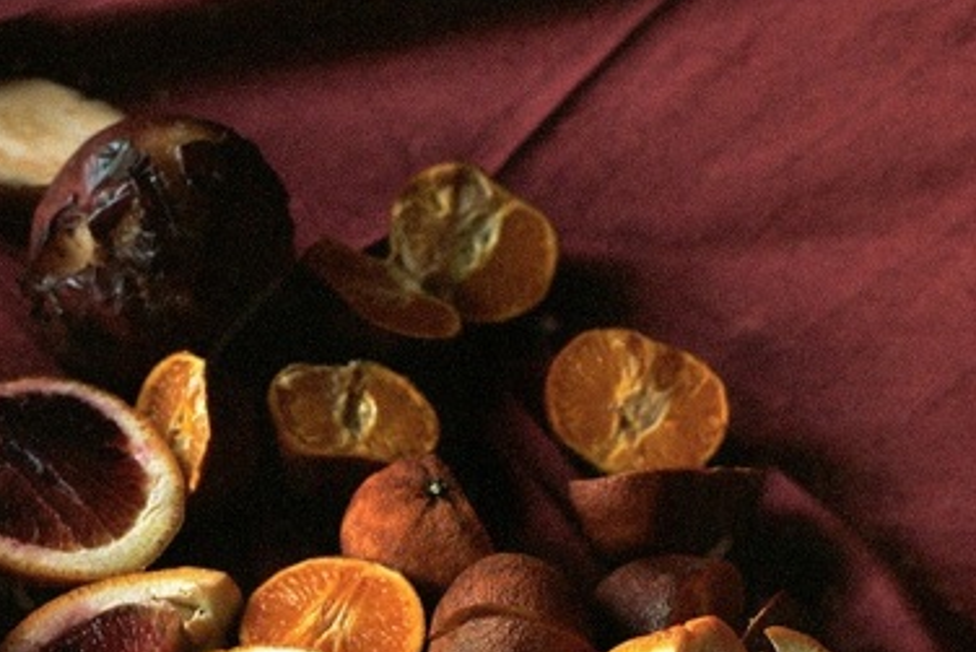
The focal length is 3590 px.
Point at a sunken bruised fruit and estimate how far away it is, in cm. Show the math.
Location: (154, 245)
Edges: (45, 344), (258, 149)
Apparent size = sqrt((258 - 45)^2 + (344 - 149)^2) = 289 px
Actual size: about 7.3 cm
Depth = focal length * actual size / apparent size = 3590 * 7.3 / 289 = 90.7 cm
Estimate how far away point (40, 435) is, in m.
0.905
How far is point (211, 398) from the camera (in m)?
0.894
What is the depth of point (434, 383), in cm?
94.1
